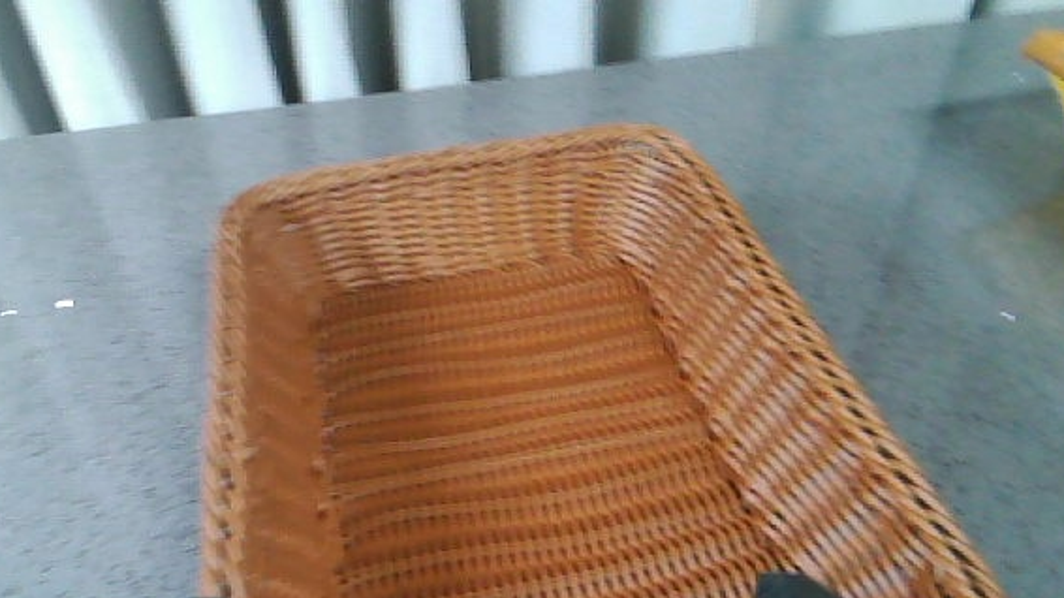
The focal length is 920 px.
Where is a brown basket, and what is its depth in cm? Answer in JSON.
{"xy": [531, 405], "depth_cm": 42.3}
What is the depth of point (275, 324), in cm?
42.5
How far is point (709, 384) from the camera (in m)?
0.418
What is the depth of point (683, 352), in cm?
44.0
